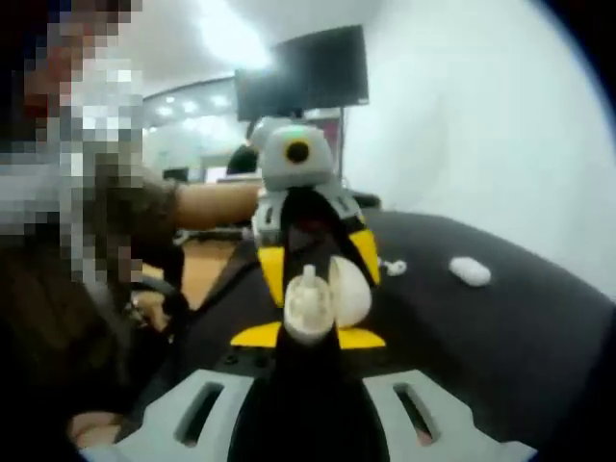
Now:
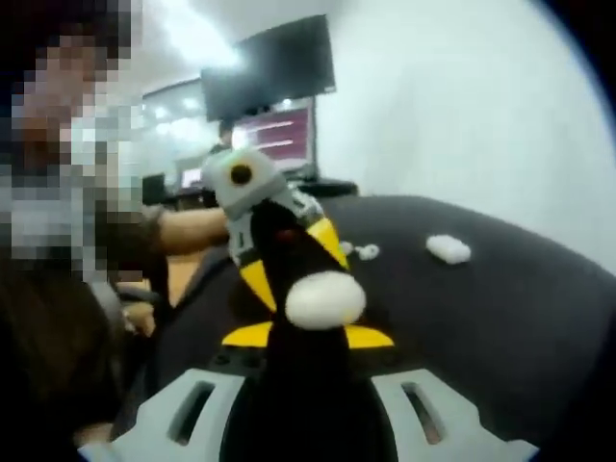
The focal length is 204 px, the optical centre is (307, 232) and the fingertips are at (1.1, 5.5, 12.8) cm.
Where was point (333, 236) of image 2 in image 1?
[371, 243]
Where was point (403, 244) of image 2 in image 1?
[428, 264]
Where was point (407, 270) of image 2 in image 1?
[432, 289]
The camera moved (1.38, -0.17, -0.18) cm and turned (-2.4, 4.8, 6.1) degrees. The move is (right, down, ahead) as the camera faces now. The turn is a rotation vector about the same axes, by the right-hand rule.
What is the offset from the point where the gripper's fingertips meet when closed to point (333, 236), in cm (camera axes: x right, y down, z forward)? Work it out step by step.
In image 1: (371, 243)
Lens distortion: small
Corrected for the turn = (371, 243) rotated by (2.4, -4.8, -6.1) degrees = (353, 228)
Parallax in x = 353 - 333 = 20 px
Pixels from centre = 353 - 307 = 46 px
Depth = (focal length × move right - pixels from centre × move ahead) / parallax = (204 × 1.38 - 46 × (-0.18)) / 20 = (281.52 - (-8.28)) / 20 = 289.8 / 20 = 14.5 cm
Right of the camera = (x - centre x) × depth / focal length = (333 - 307) × 14.5 / 204 = 1.8 cm
Down from the camera = (y - centre y) × depth / focal length = (236 - 232) × 14.5 / 204 = 0.3 cm
From the fingertips = (right, down, depth) - fingertips = (1.8, 0.3, 14.5) - (1.1, 5.5, 12.8) = (0.7, -5.2, 1.7) cm
Between the fingers? no
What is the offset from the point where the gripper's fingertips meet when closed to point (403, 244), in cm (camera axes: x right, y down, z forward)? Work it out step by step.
In image 1: (428, 264)
Lens distortion: too large to triangulate
Depth ≈ 26.0 cm
Right of the camera ≈ 13.3 cm
Down from the camera ≈ 1.7 cm
From the fingertips = (right, down, depth) - fingertips = (13.3, 1.7, 26.0) - (1.1, 5.5, 12.8) = (12.2, -3.8, 13.2) cm
Between the fingers? no
